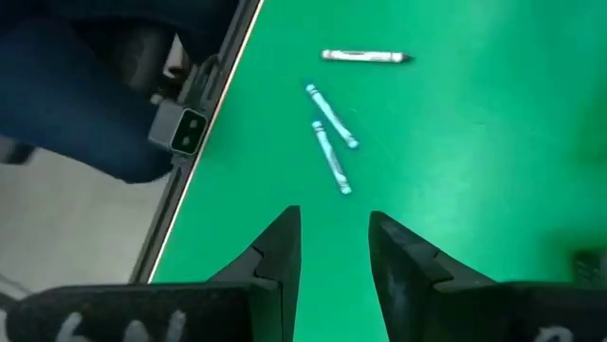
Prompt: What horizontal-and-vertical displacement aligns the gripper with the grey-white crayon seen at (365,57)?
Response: Right by 48 mm, then up by 55 mm

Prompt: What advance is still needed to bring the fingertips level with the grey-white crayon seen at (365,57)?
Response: 235 mm

